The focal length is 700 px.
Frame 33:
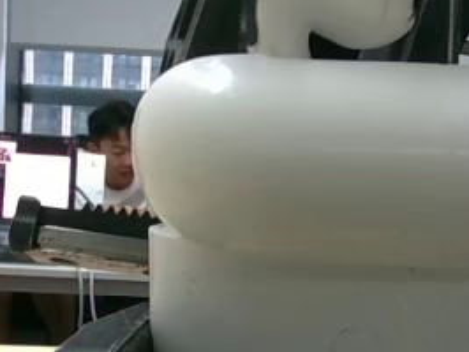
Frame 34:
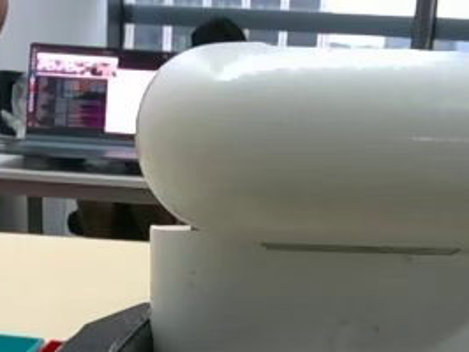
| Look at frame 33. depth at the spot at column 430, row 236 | 7.5 centimetres. |
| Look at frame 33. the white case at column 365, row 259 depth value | 7.9 centimetres. |
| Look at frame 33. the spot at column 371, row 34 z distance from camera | 8.9 centimetres. |
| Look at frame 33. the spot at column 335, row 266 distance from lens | 8.2 centimetres. |
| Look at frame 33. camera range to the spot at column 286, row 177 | 7.3 centimetres. |
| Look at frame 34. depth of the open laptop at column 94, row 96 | 147.4 centimetres. |
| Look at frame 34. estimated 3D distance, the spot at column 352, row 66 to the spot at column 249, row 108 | 1.2 centimetres. |
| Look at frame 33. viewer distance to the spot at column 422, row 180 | 7.2 centimetres. |
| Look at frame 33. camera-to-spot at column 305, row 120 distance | 7.3 centimetres. |
